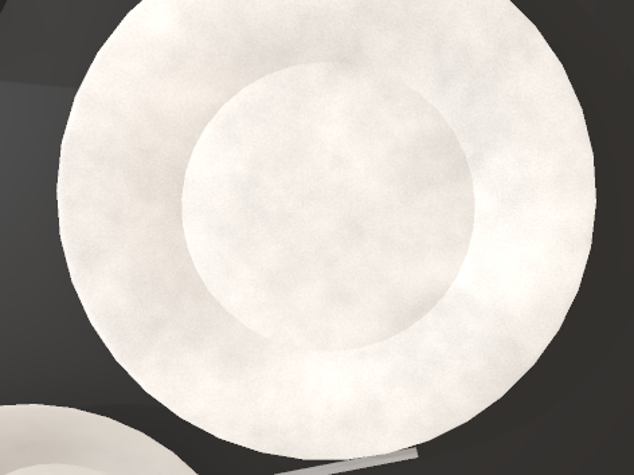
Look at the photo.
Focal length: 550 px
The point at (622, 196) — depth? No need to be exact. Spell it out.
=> twenty-six centimetres
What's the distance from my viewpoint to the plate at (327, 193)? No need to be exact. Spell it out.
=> twenty-six centimetres
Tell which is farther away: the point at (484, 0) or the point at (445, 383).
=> the point at (445, 383)
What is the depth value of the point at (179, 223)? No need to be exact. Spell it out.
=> twenty-six centimetres
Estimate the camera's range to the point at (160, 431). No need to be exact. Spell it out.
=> twenty-nine centimetres
